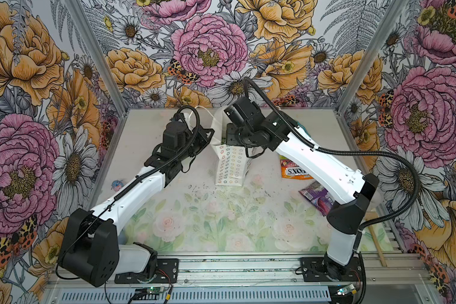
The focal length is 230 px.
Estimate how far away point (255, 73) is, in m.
1.11
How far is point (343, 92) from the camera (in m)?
1.20
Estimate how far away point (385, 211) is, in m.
0.94
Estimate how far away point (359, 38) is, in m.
0.97
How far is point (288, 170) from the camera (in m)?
0.97
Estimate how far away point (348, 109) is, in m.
1.23
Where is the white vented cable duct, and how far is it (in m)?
(253, 295), 0.719 m
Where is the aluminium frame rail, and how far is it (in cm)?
(385, 270), 76.7 cm
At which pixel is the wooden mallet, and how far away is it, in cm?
(376, 241), 81.0 cm
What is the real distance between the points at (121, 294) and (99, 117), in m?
0.71
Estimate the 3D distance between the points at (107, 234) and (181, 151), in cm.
24.8
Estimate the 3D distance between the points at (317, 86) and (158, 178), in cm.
95.0
